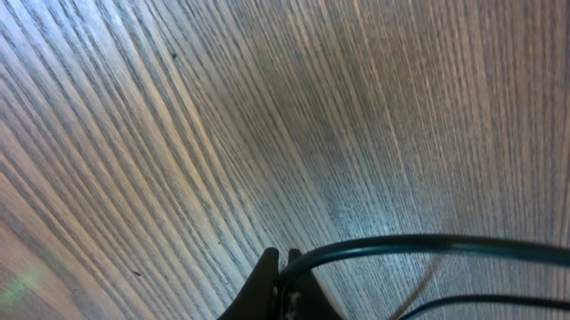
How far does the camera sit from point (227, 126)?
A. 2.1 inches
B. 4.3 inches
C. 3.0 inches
B.
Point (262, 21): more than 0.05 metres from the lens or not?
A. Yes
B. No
A.
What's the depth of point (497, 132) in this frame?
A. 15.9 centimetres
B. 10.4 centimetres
B.
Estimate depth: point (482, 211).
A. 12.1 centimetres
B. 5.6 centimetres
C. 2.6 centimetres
A.
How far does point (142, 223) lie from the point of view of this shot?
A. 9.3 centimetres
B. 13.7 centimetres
B.
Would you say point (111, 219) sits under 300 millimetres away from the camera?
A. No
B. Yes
B.
